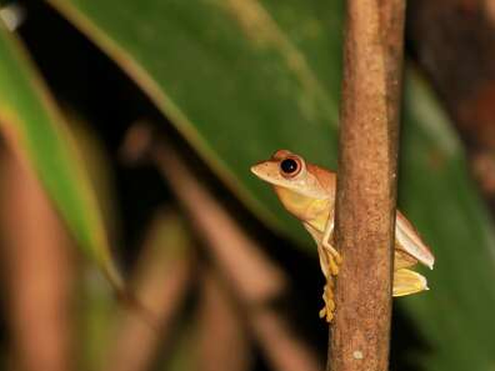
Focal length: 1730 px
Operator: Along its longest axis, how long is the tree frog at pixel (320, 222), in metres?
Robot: 0.037 m.
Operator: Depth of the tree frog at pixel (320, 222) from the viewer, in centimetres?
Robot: 31.5 cm.
